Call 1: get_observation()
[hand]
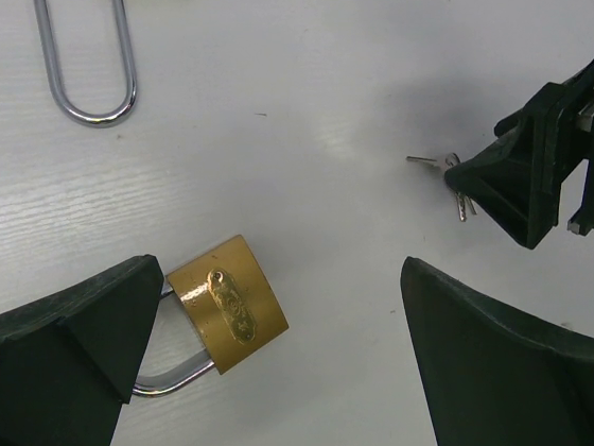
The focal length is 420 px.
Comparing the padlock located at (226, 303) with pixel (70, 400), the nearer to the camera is pixel (70, 400).
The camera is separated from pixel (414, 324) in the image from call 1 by 135mm.
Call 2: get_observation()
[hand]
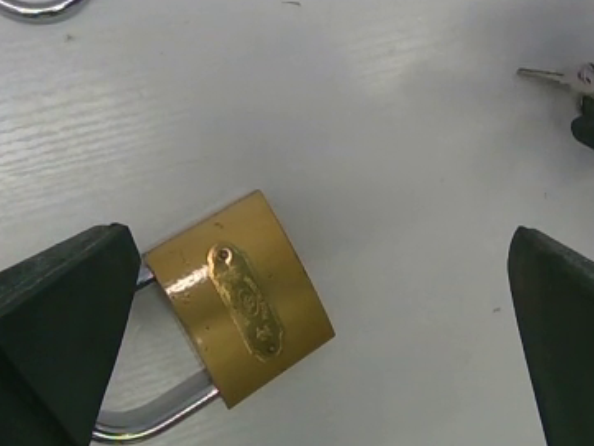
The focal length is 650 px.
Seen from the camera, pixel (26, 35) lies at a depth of 233mm.
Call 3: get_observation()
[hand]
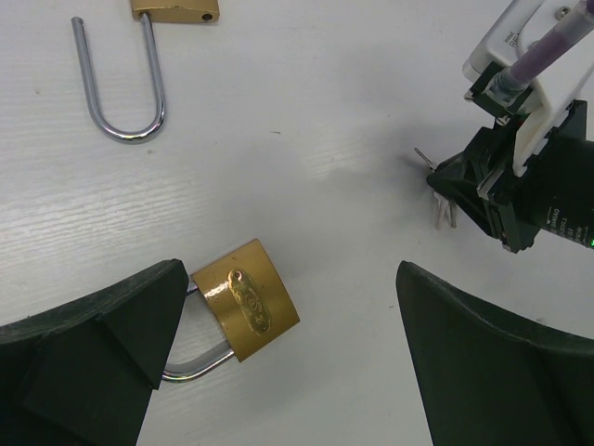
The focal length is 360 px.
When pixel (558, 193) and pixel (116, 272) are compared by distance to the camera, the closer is pixel (558, 193).
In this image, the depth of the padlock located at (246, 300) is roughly 238mm.
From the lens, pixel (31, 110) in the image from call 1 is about 220mm away.
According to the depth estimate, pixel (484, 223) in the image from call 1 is 352mm from the camera.
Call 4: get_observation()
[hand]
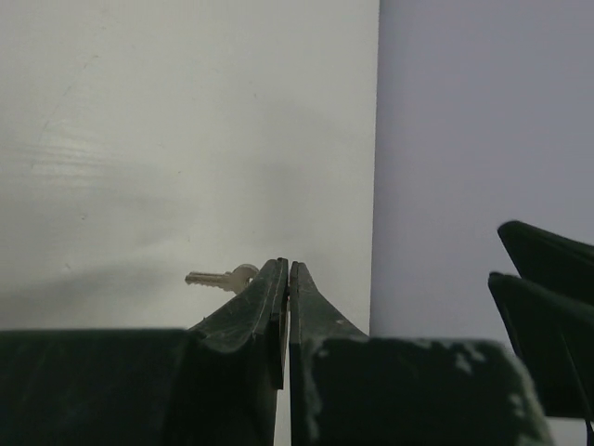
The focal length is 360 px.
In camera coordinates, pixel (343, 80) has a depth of 509mm.
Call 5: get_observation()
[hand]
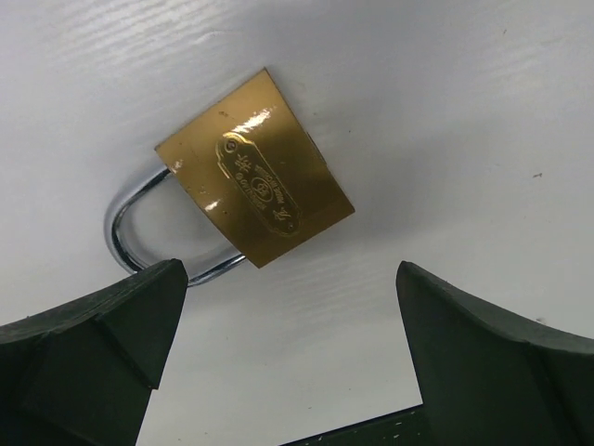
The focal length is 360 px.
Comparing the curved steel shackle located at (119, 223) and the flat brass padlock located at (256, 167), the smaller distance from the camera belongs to the flat brass padlock.
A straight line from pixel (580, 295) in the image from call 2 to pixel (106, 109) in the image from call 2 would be 190mm long.
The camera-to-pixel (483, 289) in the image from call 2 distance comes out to 301mm.
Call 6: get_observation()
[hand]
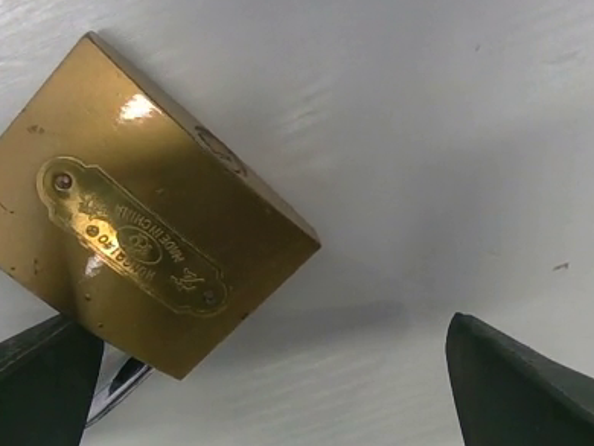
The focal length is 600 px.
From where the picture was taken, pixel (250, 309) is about 139mm away.
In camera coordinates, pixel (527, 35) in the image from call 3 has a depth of 151mm.
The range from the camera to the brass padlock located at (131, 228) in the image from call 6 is 126mm.
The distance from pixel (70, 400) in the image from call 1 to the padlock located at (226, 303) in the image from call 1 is 148mm.
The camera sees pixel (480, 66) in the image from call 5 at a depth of 140mm.
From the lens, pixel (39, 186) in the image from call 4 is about 164mm away.
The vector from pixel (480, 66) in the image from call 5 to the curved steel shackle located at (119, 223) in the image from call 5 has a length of 162mm.
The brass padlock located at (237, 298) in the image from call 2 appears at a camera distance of 244mm.
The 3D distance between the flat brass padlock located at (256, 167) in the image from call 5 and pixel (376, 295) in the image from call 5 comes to 99mm.
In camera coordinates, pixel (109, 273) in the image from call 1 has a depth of 119mm.
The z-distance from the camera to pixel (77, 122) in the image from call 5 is 137mm.
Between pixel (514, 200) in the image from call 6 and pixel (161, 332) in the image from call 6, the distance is 95mm.
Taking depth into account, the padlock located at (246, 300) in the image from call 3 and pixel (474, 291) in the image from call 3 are 226mm apart.
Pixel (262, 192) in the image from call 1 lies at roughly 271mm from the camera.
